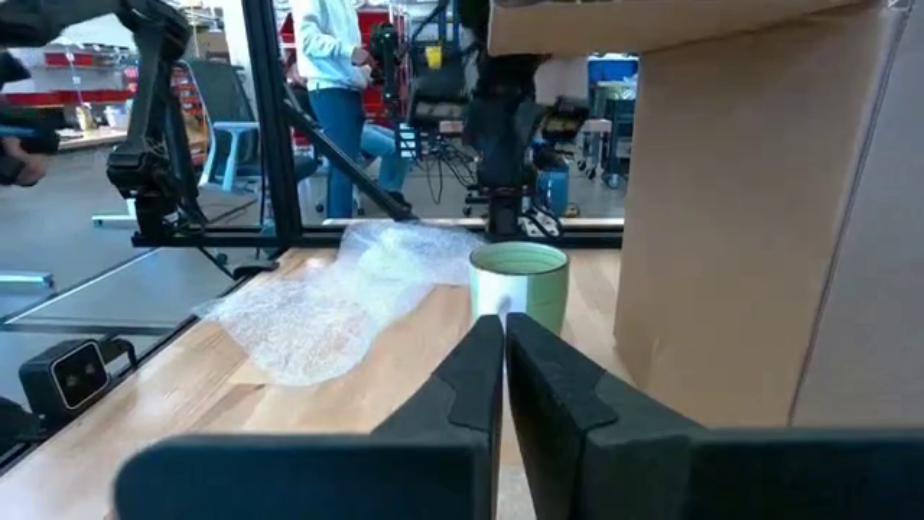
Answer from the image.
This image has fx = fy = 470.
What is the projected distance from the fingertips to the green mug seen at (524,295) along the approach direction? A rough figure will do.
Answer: 27 cm in the pointing direction.
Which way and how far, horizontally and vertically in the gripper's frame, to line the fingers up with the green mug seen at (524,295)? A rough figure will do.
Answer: The gripper should go 4 cm to the right and 11 cm down.
